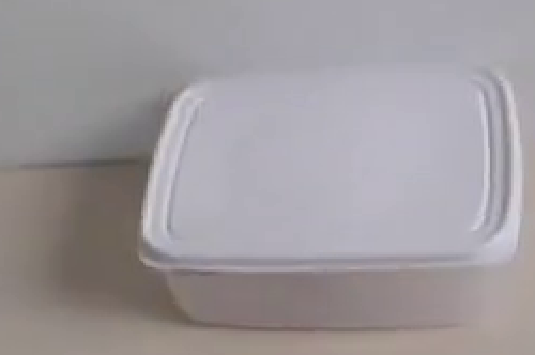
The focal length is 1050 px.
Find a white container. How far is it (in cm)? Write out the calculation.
Pixel: (347, 199)
Opposite edges: (146, 197), (521, 197)
Size in the image = 521 − 146 = 375 px
Physical size ≈ 17.4 cm
Depth = focal length × physical size ÷ size in the image = 1050 × 17.4 ÷ 375 = 48.7 cm
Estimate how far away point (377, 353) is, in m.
0.498
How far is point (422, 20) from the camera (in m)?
0.501
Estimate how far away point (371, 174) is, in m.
0.488
